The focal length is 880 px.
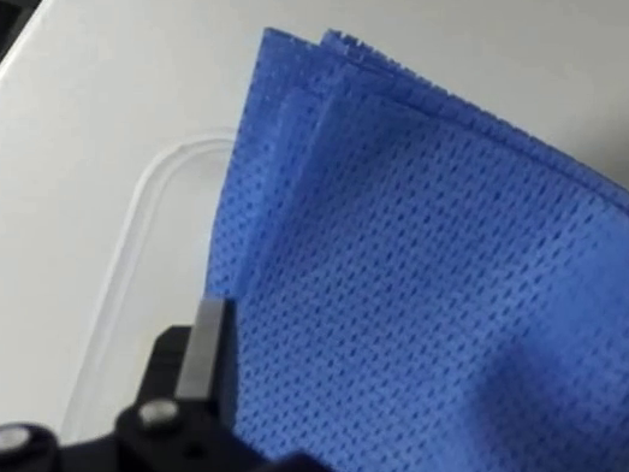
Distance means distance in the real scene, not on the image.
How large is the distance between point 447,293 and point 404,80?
4.8 cm

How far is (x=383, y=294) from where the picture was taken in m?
0.202

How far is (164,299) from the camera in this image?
0.286 meters

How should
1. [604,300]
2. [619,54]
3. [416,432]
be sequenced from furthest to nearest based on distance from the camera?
1. [619,54]
2. [416,432]
3. [604,300]

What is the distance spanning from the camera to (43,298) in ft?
0.970

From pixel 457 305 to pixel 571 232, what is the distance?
30 millimetres

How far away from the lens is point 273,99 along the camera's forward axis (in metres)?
0.201

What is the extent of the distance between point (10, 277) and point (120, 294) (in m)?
0.040

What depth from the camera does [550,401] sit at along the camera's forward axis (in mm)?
173

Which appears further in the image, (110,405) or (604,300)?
(110,405)

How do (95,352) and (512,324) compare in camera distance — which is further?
(95,352)

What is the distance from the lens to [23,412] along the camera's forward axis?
30.1 cm

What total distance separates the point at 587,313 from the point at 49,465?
4.19 inches

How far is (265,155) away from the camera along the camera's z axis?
20.7 centimetres

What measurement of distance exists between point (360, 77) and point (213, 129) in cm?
9.7

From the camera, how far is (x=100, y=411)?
295mm

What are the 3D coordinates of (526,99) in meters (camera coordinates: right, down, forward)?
(0.062, -0.040, 0.258)

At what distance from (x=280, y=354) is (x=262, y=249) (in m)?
0.026

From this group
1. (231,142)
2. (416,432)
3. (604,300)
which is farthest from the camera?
(231,142)

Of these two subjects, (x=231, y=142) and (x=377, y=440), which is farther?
(x=231, y=142)

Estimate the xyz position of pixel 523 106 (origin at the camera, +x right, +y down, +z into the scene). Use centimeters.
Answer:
(6.1, -3.8, 25.8)

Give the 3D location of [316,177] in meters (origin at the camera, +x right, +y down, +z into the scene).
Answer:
(0.001, -0.013, 0.202)

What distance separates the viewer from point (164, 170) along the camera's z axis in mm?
283
